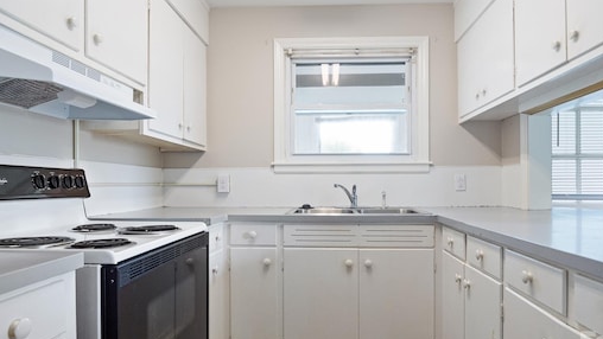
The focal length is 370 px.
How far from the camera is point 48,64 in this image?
1.08 metres

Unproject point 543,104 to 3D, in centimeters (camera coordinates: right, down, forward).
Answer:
(121, -32, 181)

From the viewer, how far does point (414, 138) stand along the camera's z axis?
2.62m

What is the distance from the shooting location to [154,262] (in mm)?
1228

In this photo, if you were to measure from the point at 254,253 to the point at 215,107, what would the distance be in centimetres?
118

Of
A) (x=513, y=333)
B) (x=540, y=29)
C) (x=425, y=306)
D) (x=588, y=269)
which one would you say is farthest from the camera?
(x=425, y=306)

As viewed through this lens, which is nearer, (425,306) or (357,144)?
(425,306)

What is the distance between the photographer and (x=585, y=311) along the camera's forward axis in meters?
0.82

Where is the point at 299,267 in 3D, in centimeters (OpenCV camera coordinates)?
(-1, 54, 202)

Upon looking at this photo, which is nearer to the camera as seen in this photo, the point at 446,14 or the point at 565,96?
the point at 565,96

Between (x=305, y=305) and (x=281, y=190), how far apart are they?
89 cm

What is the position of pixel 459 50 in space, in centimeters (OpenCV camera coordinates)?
(108, -81, 250)

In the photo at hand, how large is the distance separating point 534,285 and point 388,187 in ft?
5.12

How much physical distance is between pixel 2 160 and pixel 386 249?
5.58ft

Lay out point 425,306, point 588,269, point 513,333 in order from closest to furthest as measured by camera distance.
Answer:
point 588,269 → point 513,333 → point 425,306

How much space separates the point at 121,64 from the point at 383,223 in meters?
1.46

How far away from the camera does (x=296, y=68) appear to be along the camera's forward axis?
2.79m

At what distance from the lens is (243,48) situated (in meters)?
2.72

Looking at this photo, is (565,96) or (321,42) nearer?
(565,96)

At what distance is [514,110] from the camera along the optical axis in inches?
84.0

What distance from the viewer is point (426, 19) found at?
2610 mm

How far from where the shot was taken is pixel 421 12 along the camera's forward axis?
261cm

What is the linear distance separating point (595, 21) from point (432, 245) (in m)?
1.22
